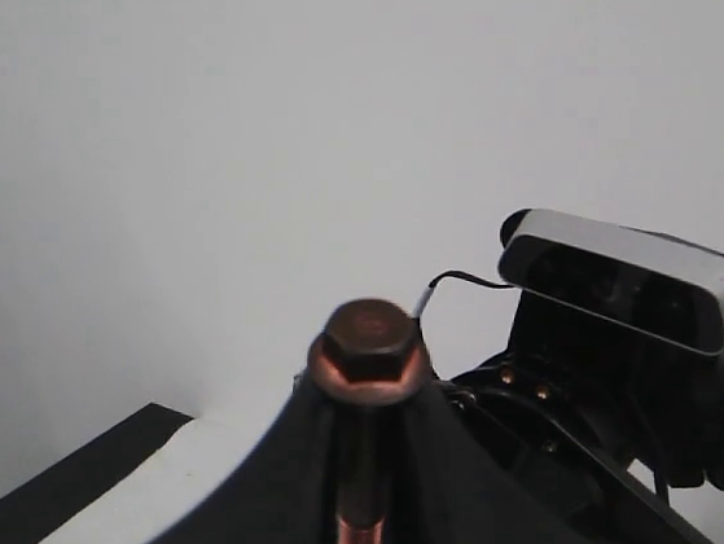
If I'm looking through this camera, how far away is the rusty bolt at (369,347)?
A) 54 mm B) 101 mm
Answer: B)
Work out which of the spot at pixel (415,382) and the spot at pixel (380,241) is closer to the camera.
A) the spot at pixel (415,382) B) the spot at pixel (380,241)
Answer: A)
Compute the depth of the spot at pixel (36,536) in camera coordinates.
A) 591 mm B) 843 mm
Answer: A)
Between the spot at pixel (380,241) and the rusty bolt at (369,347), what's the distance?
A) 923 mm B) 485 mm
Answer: B)
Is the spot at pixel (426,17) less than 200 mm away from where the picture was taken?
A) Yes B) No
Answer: B)
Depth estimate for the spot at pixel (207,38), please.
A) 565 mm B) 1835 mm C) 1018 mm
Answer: A)
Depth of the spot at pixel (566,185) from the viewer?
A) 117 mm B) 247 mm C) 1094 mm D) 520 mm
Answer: D)
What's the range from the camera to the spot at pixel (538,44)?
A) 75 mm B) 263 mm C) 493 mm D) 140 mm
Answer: C)
